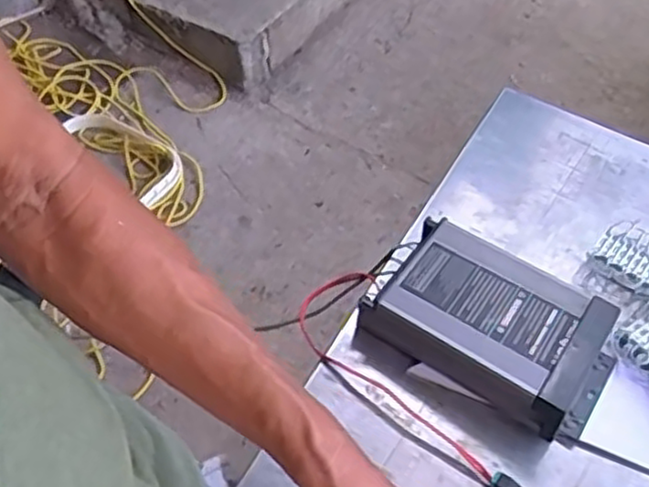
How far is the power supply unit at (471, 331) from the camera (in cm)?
58.0
